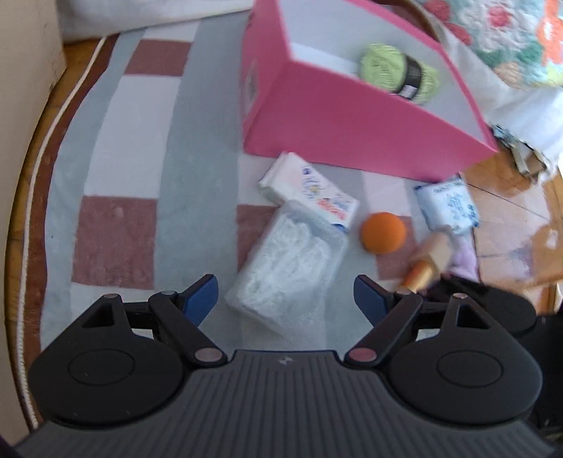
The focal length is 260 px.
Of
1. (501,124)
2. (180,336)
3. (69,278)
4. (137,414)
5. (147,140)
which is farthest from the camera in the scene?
(501,124)

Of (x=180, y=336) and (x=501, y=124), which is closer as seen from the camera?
(x=180, y=336)

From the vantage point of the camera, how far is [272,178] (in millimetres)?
209

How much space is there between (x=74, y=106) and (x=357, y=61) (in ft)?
1.241

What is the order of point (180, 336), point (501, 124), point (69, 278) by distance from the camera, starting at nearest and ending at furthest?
point (180, 336)
point (69, 278)
point (501, 124)

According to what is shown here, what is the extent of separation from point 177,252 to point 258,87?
136 mm

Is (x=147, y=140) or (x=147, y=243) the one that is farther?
(x=147, y=140)

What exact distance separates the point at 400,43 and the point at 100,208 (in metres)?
0.419

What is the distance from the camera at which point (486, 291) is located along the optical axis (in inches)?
5.47

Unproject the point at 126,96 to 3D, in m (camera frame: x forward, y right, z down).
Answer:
(0.198, -0.149, -0.115)

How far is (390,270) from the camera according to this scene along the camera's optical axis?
9.80 inches

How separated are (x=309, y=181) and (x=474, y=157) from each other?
0.211 meters

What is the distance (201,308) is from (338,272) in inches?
5.54

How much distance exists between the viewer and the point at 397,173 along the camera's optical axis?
28.3 centimetres

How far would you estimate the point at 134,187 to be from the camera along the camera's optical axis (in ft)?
0.590

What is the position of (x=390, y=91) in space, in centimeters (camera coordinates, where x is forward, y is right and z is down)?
(30.6, 14.4, -17.0)

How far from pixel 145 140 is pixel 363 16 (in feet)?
1.000

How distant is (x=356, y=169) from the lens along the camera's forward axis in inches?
10.73

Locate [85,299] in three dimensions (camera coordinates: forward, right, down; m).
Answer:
(0.140, -0.140, 0.058)

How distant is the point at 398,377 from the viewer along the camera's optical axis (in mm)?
50

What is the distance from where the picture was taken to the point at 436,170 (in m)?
0.280

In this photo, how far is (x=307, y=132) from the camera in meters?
0.200

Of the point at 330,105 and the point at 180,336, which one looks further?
the point at 330,105
